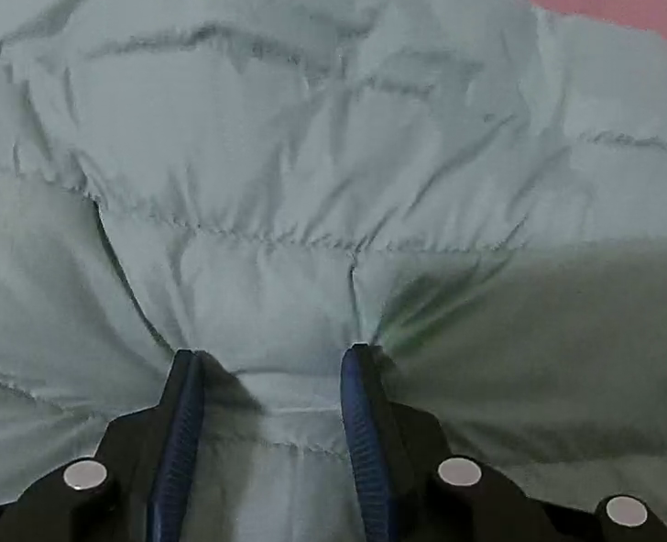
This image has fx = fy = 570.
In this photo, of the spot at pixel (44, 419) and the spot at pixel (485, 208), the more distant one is the spot at pixel (485, 208).
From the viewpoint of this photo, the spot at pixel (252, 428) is 11.1cm away.
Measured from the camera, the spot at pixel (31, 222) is 12.3cm away.
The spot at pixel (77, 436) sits 10.7cm from the camera.
